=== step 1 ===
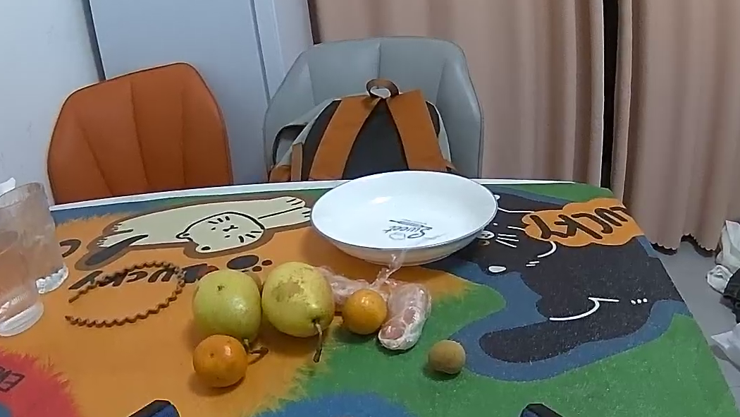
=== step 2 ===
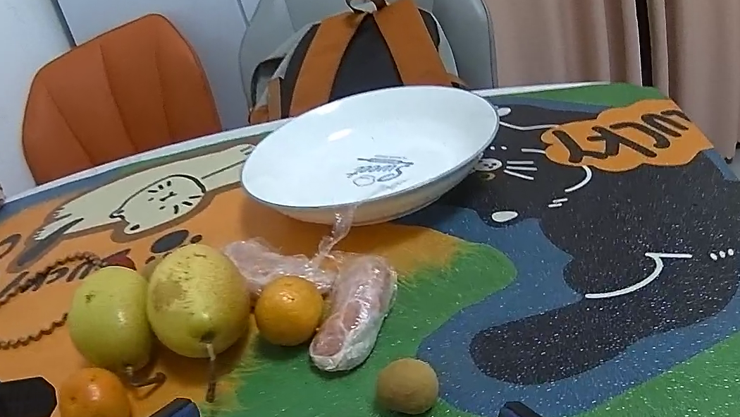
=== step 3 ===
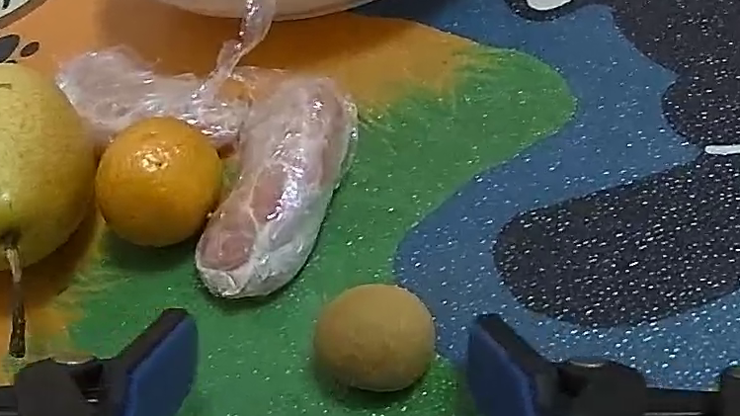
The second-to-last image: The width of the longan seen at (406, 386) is 1 inch.
